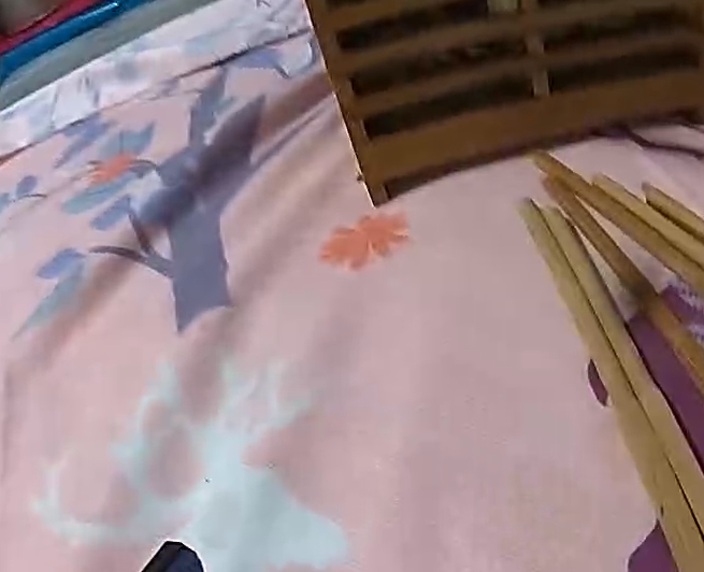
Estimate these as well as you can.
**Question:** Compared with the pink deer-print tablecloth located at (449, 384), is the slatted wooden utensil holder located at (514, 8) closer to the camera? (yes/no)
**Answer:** no

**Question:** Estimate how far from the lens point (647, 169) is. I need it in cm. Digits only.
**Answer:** 21.4

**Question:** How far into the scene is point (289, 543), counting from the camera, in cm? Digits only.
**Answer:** 15.1

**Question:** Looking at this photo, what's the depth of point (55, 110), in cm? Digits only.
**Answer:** 43.6

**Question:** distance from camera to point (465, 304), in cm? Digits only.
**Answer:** 19.1

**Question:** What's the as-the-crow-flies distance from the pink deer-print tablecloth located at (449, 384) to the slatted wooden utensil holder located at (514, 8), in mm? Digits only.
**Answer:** 128

